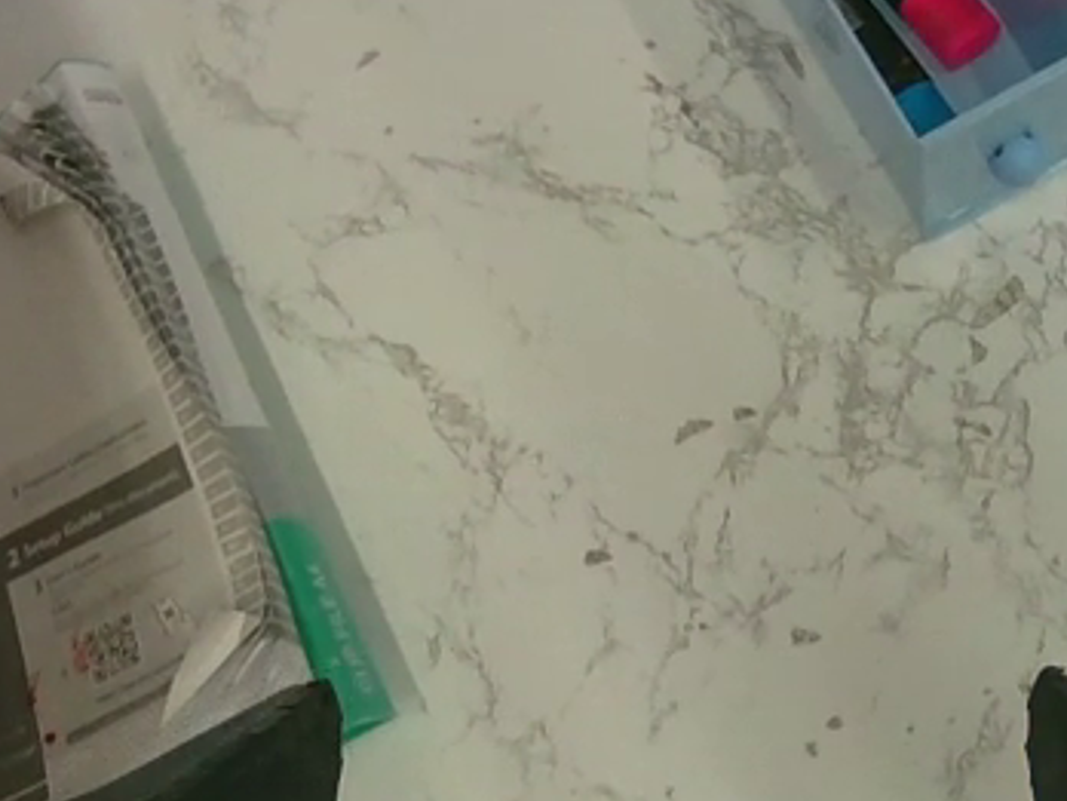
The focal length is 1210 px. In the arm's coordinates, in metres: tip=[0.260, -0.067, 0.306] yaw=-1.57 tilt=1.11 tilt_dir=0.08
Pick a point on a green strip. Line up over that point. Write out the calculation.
Green strip: pixel (329, 627)
Spot straight below the gripper: (826, 788)
Error right in the picture ~ -0.175 m
Error up in the picture ~ 0.058 m
Picture right, in the arm's axes = (cos(yaw), sin(yaw)) = (cos(-1.57), sin(-1.57)) = (0.001, -1.000)
Picture up, in the arm's axes = (-sin(yaw), cos(yaw)) = (1.000, 0.001)
Move = error right * picture right + error up * picture up = -0.175 * (0.001, -1.000) + 0.058 * (1.000, 0.001) = (0.058, 0.175) m
New position = tip + move = (0.260, -0.067) + (0.058, 0.175) = (0.318, 0.108) m
Length of the move = sqrt(0.058**2 + 0.175**2) = 0.184 m
Already lined up (within 0.02 m)? 0.184 >= 0.02, so no
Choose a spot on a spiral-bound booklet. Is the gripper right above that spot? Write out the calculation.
Spiral-bound booklet: pixel (32, 489)
Spot straight below the gripper: (826, 788)
Error right in the picture ~ -0.291 m
Error up in the picture ~ 0.111 m
Picture right, in the arm's axes = (cos(yaw), sin(yaw)) = (cos(-1.57), sin(-1.57)) = (0.001, -1.000)
Picture up, in the arm's axes = (-sin(yaw), cos(yaw)) = (1.000, 0.001)
Move = error right * picture right + error up * picture up = -0.291 * (0.001, -1.000) + 0.111 * (1.000, 0.001) = (0.111, 0.291) m
New position = tip + move = (0.260, -0.067) + (0.111, 0.291) = (0.371, 0.224) m
Length of the move = sqrt(0.111**2 + 0.291**2) = 0.311 m
Lined up (within 0.02 m)? 0.311 >= 0.02, so no
